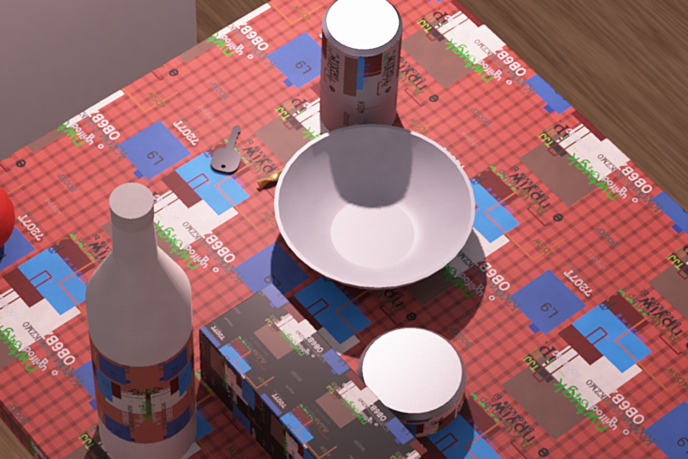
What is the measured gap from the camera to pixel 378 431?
177.2cm

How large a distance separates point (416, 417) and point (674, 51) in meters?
1.43

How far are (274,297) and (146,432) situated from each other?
0.15m

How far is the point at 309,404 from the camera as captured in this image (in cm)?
178.4

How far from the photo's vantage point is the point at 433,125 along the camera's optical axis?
2031 millimetres

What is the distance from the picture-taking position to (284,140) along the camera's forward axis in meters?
2.02

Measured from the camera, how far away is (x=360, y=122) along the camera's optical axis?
1993mm

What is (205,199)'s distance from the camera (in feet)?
6.49

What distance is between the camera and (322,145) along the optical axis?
6.447 ft

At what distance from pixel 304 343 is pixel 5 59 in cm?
76.3

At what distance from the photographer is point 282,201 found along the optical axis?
1933 millimetres

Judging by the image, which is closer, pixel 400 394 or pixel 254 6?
pixel 400 394

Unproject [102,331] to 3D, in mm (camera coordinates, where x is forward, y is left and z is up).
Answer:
(1685, 172, -72)

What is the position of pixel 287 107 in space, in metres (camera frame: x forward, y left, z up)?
(2.037, 0.049, 0.104)

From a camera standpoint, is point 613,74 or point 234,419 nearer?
point 234,419

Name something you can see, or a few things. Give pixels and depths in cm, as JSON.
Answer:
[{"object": "can", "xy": [416, 377], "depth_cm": 184.3}, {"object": "bowl", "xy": [374, 206], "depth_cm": 197.5}]

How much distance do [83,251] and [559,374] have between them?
401mm

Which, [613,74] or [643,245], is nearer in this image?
[643,245]
